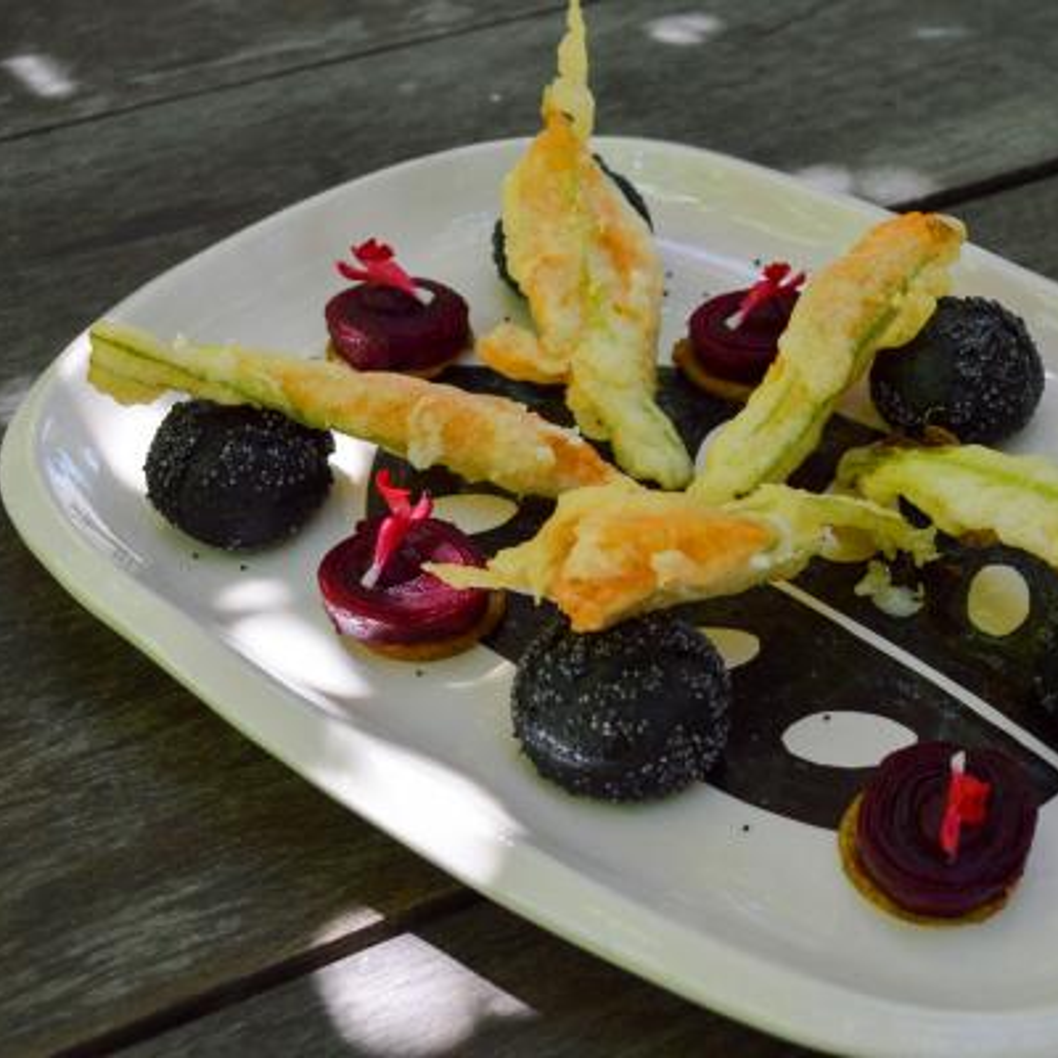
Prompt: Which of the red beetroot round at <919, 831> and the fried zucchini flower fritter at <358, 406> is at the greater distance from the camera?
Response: fried zucchini flower fritter

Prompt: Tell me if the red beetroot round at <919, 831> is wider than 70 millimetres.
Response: no

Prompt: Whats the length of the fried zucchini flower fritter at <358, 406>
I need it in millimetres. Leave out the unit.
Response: 120

